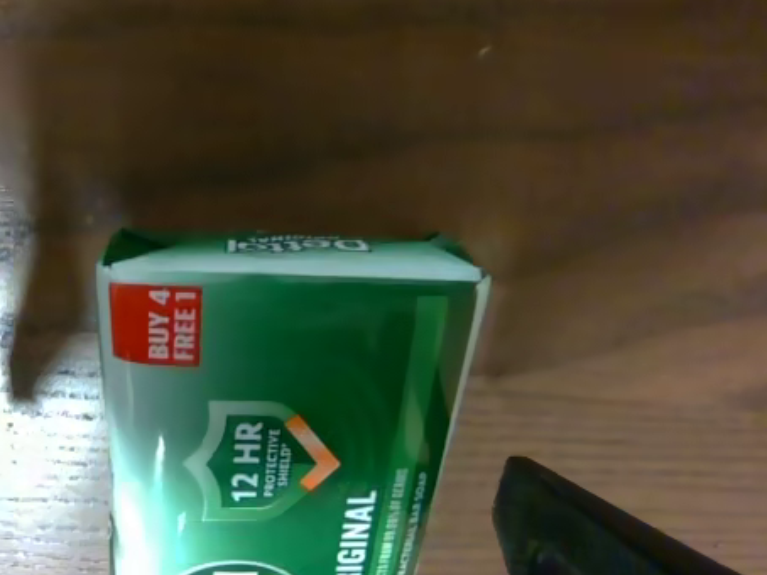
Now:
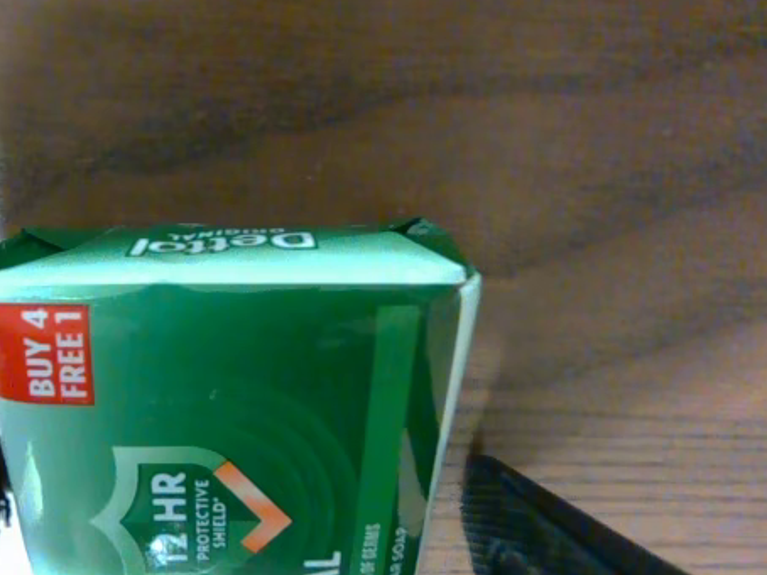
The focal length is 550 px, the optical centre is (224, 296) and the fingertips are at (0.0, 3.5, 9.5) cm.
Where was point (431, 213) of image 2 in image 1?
[445, 230]
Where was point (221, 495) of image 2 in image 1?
[288, 442]
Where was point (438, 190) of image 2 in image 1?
[447, 213]
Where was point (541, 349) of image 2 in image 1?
[524, 342]
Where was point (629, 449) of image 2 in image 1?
[593, 428]
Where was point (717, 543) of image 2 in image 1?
[663, 510]
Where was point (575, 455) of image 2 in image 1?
[550, 433]
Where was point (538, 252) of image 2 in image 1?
[526, 265]
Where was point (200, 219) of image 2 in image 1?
[259, 228]
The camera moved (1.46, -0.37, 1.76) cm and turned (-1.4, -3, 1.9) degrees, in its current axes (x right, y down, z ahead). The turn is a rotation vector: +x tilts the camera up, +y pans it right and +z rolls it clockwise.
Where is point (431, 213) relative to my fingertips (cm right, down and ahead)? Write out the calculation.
Same point in image 1: (445, 230)
Lens distortion: small
With the camera's turn undone = (445, 230) rotated by (1.4, 3, -1.9) degrees = (477, 207)
Shift in x = 477 - 431 = 46 px
Pixels from centre = 477 - 224 = 253 px
Depth = (focal length × move right - pixels from centre × move ahead) / shift = (550 × 1.46 - 253 × 1.76) / 46 = (803 - 445.28) / 46 = 357.72 / 46 = 7.8 cm
Right of the camera = (x - centre x) × depth / focal length = (431 - 224) × 7.8 / 550 = 2.9 cm
Down from the camera = (y - centre y) × depth / focal length = (213 - 296) × 7.8 / 550 = -1.2 cm
Offset = (right, down, depth) - fingertips = (2.9, -1.2, 7.8) - (0.0, 3.5, 9.5) = (2.9, -4.7, -1.7) cm
Between the fingers? no
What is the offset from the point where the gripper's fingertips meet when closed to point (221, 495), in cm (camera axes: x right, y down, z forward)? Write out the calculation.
Same point in image 1: (288, 442)
Lens distortion: small
With the camera's turn undone = (288, 442) rotated by (1.4, 3, -1.9) degrees = (322, 426)
Shift in x = 322 - 221 = 101 px
Pixels from centre = 322 - 224 = 98 px
Depth = (focal length × move right - pixels from centre × move ahead) / shift = (550 × 1.46 - 98 × 1.76) / 101 = (803 - 172.48) / 101 = 630.52 / 101 = 6.2 cm
Right of the camera = (x - centre x) × depth / focal length = (221 - 224) × 6.2 / 550 = 0.0 cm
Down from the camera = (y - centre y) × depth / focal length = (495 - 296) × 6.2 / 550 = 2.2 cm
Offset = (right, down, depth) - fingertips = (0.0, 2.2, 6.2) - (0.0, 3.5, 9.5) = (0.0, -1.3, -3.3) cm
Between the fingers? no
